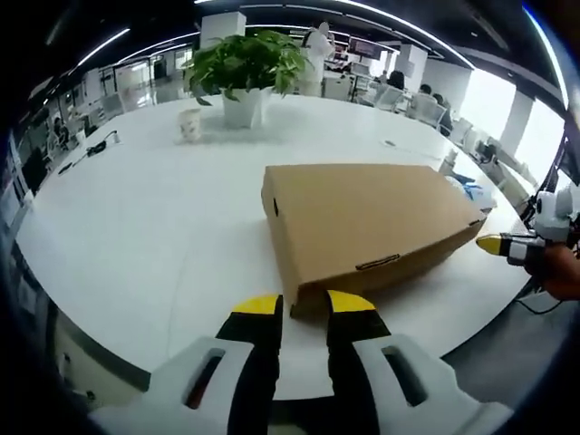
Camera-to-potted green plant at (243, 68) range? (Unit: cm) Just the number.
36.6
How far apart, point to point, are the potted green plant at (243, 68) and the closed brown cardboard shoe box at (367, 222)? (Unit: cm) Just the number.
46.3
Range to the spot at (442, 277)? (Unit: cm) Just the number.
23.2
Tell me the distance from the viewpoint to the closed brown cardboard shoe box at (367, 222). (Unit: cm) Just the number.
15.3
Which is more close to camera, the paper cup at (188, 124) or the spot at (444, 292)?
spot at (444, 292)
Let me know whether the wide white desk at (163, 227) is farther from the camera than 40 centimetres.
No.
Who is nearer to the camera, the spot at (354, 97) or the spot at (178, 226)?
spot at (178, 226)
